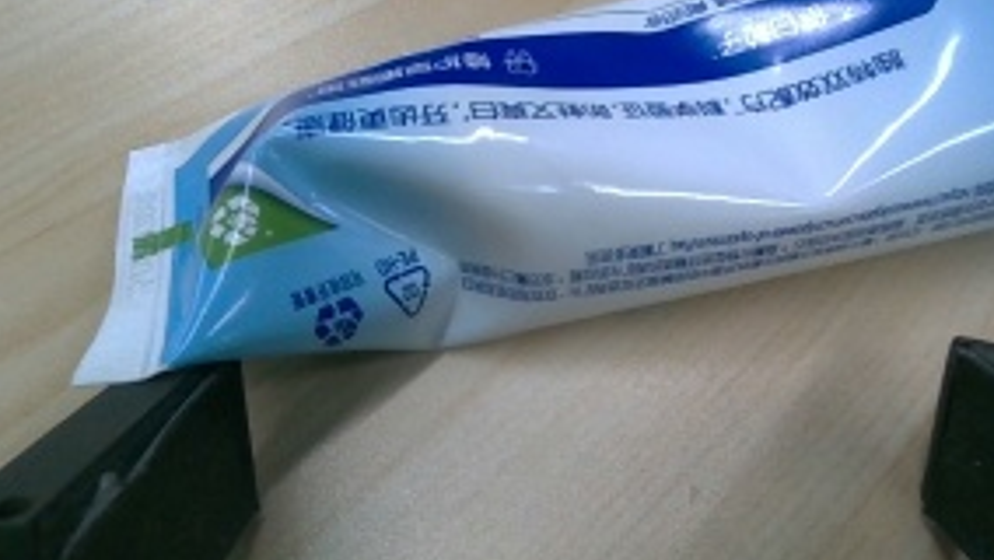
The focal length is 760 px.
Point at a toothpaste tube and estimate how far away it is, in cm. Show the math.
Pixel: (684, 169)
Edges: (633, 2), (697, 293)
Span in the image = sqrt((697 - 633)^2 + (293 - 2)^2) = 298 px
True span ≈ 4.2 cm
Depth = focal length * true span / span in the image = 760 * 4.2 / 298 = 10.7 cm
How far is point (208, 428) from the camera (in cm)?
7.9
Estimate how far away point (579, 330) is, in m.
0.115
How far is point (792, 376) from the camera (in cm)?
11.2
